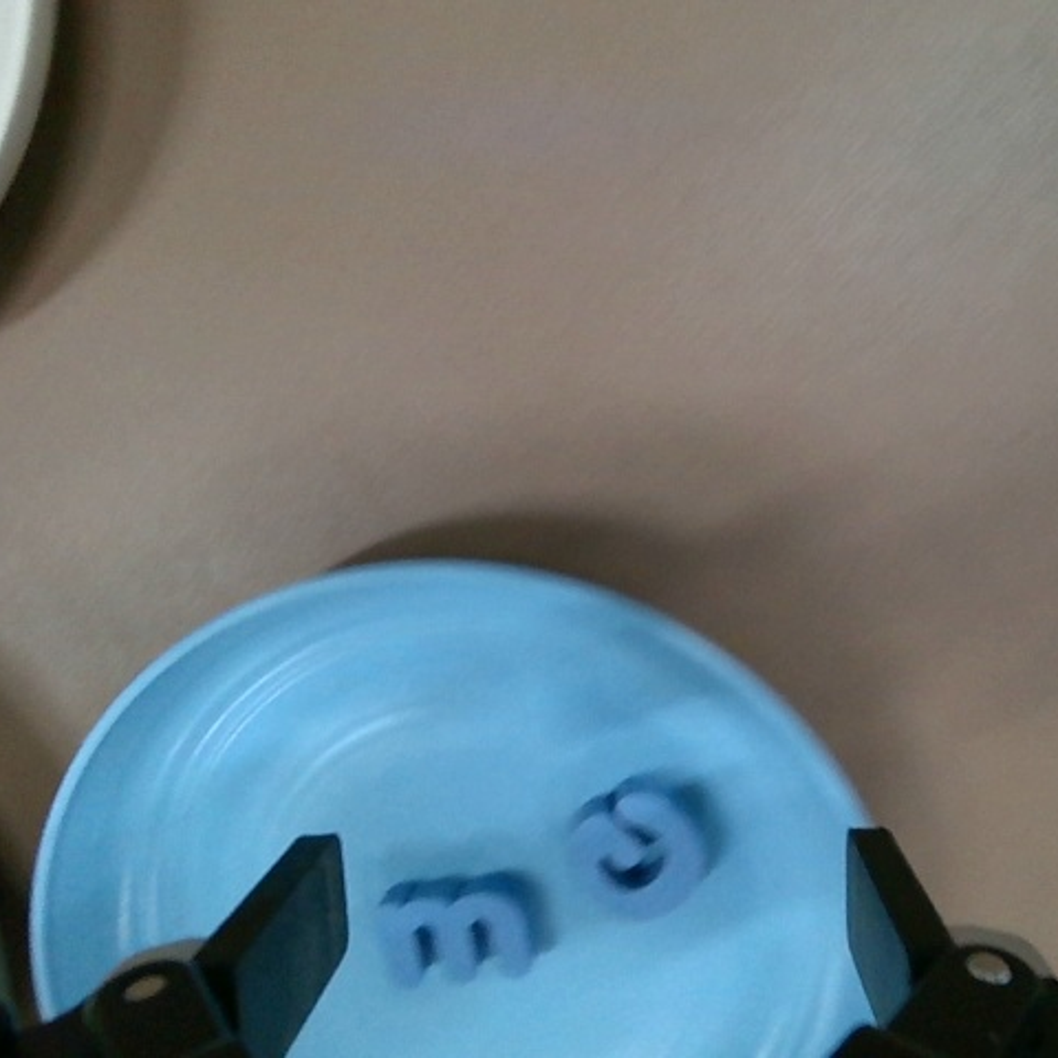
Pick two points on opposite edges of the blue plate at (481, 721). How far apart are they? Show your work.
Actual size ≈ 17.8 cm
Edges: (54, 810), (860, 810)
Size in the image = 860 - 54 = 806 px
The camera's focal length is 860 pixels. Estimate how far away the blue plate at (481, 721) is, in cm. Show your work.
Depth = focal length × actual size / size in the image = 860 × 17.8 / 806 = 19.0 cm
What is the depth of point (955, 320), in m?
0.18
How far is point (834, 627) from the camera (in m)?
0.20
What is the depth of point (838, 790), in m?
0.18
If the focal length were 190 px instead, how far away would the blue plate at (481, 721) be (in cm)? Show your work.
Depth = focal length × actual size / size in the image = 190 × 17.8 / 806 = 4.2 cm
